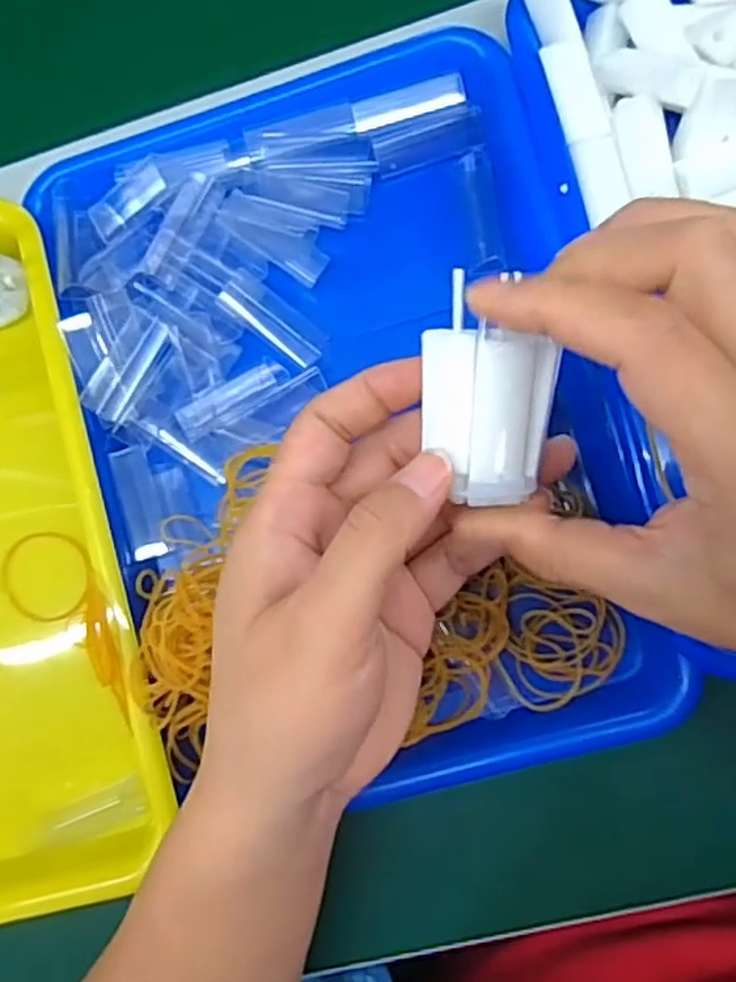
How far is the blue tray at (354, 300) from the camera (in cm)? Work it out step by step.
Opposite edges: (260, 92), (462, 785)
Real size ≈ 34.9 cm
Apparent size = √((462 − 260)² + (785 − 92)²) = 722 px
Focal length ≈ 740 px
Depth = focal length × real size / apparent size = 740 × 34.9 / 722 = 35.8 cm
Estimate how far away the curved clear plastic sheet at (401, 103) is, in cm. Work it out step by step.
Opposite edges: (353, 121), (464, 88)
Real size ≈ 5.6 cm
Apparent size = √((464 − 353)² + (121 − 88)²) = 116 px
Depth = focal length × real size / apparent size = 740 × 5.6 / 116 = 35.7 cm
